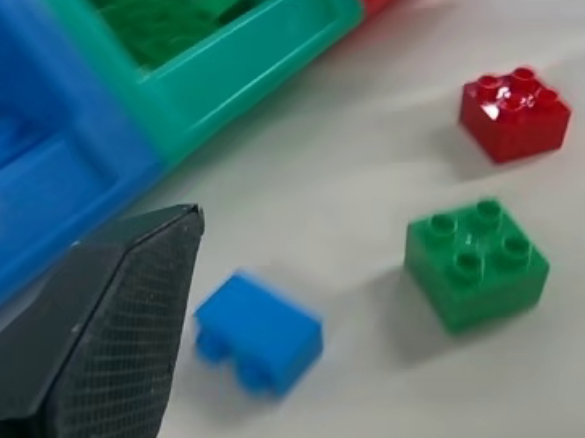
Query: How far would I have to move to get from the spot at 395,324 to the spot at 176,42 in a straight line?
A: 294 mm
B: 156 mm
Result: B: 156 mm
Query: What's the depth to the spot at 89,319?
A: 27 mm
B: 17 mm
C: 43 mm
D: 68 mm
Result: D: 68 mm
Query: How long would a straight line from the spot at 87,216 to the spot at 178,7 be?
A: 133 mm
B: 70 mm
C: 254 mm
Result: A: 133 mm
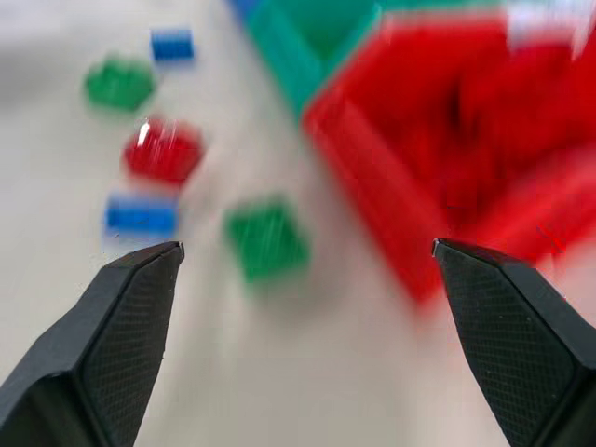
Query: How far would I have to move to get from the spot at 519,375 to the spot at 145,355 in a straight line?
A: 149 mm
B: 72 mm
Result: B: 72 mm
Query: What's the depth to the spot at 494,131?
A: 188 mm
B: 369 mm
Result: A: 188 mm
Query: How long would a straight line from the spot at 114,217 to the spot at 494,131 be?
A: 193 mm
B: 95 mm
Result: A: 193 mm
